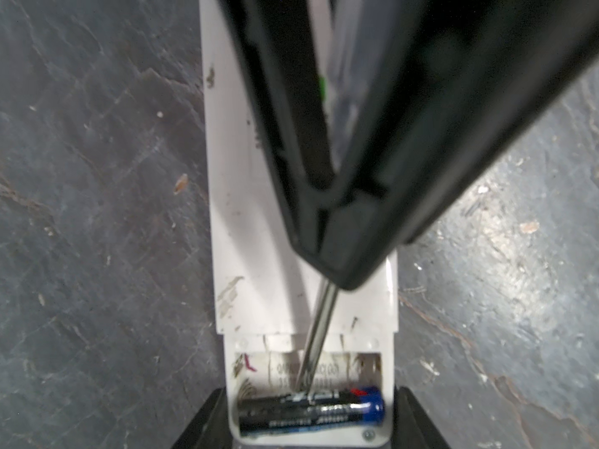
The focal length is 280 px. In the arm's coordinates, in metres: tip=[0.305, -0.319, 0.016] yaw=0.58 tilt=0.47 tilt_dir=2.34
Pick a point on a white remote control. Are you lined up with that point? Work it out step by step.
White remote control: at (251, 245)
Going straight down, the gripper lands at: (308, 407)
Gap right in the image ≈ -0.015 m
Gap up in the image ≈ 0.050 m
Image right, in the arm's axes = (cos(yaw), sin(yaw)) = (cos(0.58), sin(0.58)) = (0.836, 0.548)
Image up, in the arm's axes = (-sin(yaw), cos(yaw)) = (-0.548, 0.836)
Move = gap right * image right + gap up * image up = -0.015 * (0.836, 0.548) + 0.050 * (-0.548, 0.836) = (-0.040, 0.034) m
New position = tip + move = (0.305, -0.319) + (-0.040, 0.034) = (0.265, -0.285) m
Distance to move = sqrt((-0.040)^2 + 0.034^2) = 0.052 m
Lined up (within 0.02 m)? 0.052 >= 0.02, so no
